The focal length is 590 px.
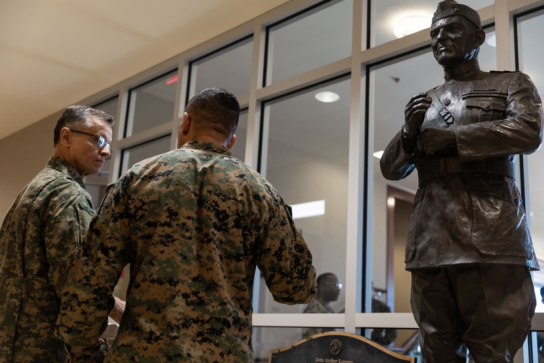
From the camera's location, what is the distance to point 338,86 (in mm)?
4461

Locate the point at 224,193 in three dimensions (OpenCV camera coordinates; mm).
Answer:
(-123, 31, 1552)

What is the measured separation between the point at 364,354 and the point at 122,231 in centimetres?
210

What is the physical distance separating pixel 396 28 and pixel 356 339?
215 centimetres

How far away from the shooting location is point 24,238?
1.95 metres

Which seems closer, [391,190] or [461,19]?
[461,19]

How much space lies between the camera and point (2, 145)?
26.7 ft

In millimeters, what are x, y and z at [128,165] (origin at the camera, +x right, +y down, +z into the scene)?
(-1485, -168, 6133)

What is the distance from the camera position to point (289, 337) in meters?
4.15

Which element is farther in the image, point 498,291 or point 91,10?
point 91,10

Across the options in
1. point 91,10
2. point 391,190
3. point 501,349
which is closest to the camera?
point 501,349

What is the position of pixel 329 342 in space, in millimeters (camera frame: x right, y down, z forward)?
(329, 922, 3402)

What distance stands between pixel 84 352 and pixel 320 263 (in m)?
2.95

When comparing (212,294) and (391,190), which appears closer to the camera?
(212,294)

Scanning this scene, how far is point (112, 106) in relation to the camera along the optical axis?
6.61 metres

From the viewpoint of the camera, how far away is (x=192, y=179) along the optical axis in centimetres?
155

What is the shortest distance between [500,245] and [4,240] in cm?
172

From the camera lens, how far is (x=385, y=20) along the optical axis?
422 cm

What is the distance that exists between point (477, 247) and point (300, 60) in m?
3.00

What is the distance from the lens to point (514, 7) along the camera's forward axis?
334 centimetres

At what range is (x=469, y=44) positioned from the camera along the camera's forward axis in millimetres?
2410

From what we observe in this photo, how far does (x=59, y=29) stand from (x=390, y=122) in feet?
10.3

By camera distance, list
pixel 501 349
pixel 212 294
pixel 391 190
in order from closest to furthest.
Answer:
pixel 212 294 < pixel 501 349 < pixel 391 190
